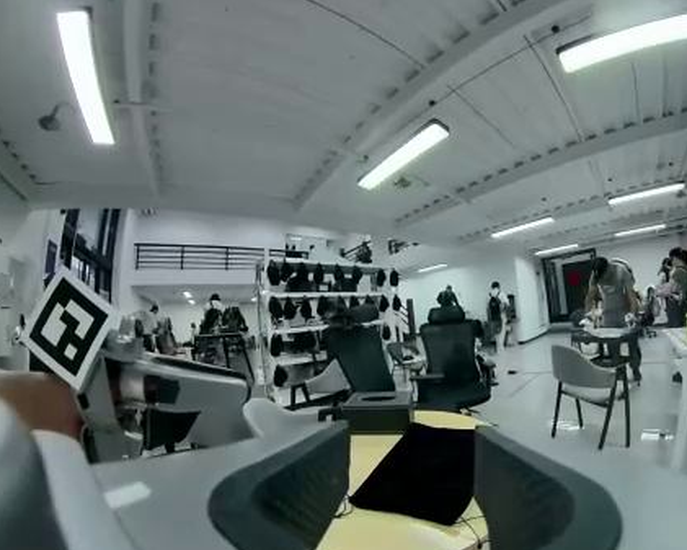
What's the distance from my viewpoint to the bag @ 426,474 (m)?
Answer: 0.38
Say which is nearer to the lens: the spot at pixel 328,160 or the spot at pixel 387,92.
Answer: spot at pixel 387,92
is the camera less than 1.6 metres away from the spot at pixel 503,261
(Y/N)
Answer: N
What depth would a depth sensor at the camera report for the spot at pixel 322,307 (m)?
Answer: 3.11
